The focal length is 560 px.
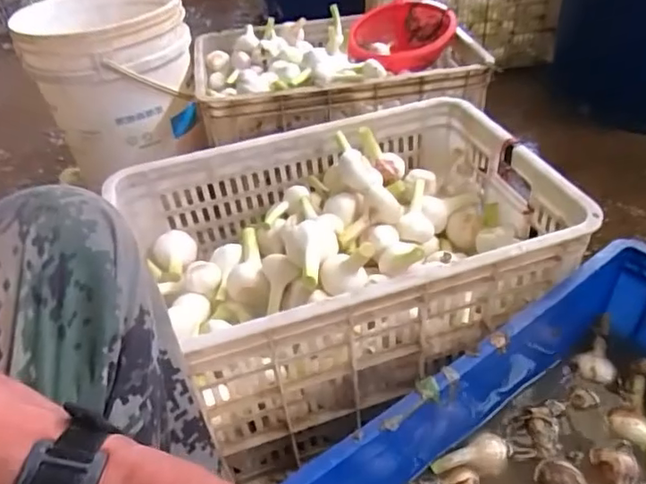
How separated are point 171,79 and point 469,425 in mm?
805

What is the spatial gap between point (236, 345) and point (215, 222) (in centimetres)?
36.2

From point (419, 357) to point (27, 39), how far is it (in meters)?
0.847

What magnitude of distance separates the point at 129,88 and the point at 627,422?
36.63 inches

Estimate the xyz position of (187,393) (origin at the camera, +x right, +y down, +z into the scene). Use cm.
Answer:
(-11.9, 13.4, 49.2)

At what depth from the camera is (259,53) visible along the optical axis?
1.100 metres

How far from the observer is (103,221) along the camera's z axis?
1.285ft

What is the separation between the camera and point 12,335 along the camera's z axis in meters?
0.353

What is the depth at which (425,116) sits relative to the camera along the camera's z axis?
2.775 feet

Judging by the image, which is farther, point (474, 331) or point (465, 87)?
point (465, 87)

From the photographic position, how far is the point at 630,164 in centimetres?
118.8

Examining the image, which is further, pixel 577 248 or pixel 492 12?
pixel 492 12

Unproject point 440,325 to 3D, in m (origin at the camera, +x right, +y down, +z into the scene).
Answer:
(0.141, 0.100, 0.658)

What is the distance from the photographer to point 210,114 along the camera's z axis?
0.976 meters

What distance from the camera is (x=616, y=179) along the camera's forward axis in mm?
1159

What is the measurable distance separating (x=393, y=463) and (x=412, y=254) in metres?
0.230

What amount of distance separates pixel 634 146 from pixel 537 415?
895 mm

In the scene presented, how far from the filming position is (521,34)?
1.613 metres

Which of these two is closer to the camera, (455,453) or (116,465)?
(116,465)

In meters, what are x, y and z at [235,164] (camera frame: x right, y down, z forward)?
(-0.122, -0.108, 0.799)

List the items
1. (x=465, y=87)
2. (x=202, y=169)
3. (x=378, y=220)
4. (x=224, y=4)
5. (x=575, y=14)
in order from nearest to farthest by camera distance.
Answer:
1. (x=378, y=220)
2. (x=202, y=169)
3. (x=465, y=87)
4. (x=575, y=14)
5. (x=224, y=4)

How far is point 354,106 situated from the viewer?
0.992 m

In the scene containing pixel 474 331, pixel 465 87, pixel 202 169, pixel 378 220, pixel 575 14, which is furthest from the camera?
pixel 575 14
